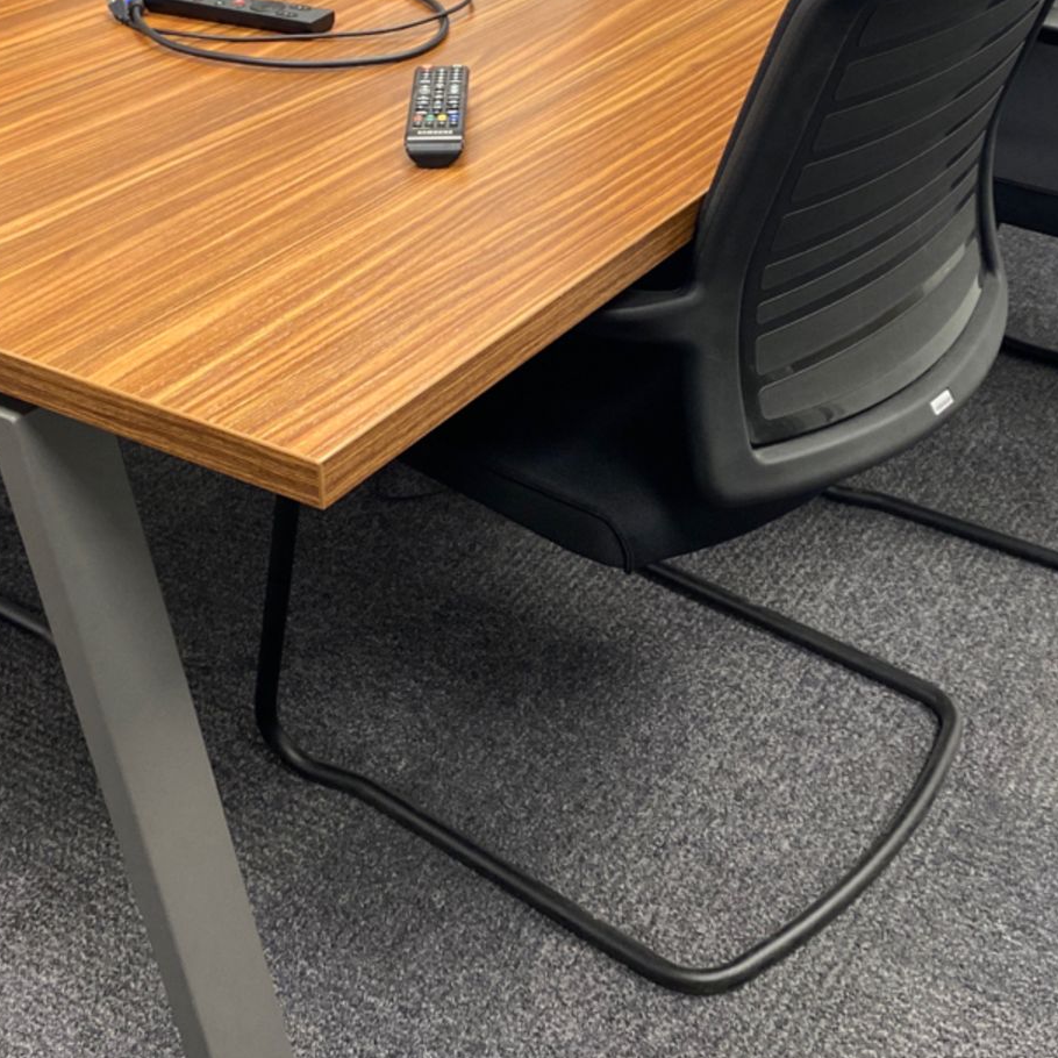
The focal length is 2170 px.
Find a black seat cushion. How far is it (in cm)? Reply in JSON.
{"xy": [590, 455], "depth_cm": 165.7}
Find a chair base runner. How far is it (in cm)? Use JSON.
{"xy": [551, 894], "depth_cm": 179.0}
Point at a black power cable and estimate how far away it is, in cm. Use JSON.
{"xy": [288, 64], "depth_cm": 174.1}
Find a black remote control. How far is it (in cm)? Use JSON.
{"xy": [236, 8], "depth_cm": 182.6}
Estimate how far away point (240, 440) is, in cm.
125.6
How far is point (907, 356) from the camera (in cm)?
169.2
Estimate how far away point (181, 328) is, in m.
1.355
